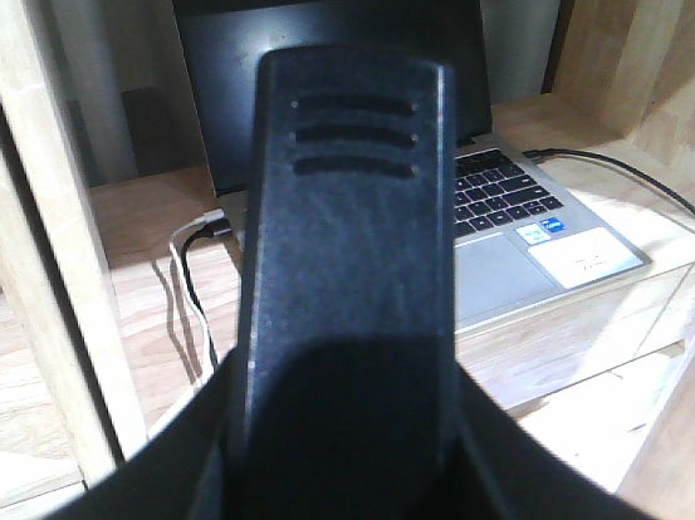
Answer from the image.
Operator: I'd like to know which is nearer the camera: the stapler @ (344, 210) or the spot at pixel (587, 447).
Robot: stapler @ (344, 210)
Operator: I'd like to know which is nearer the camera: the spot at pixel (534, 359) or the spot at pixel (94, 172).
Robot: spot at pixel (534, 359)
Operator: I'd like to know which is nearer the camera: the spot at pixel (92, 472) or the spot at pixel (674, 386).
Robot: spot at pixel (92, 472)
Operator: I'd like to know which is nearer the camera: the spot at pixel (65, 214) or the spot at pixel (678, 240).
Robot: spot at pixel (65, 214)
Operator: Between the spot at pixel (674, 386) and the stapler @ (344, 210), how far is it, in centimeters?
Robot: 77.9
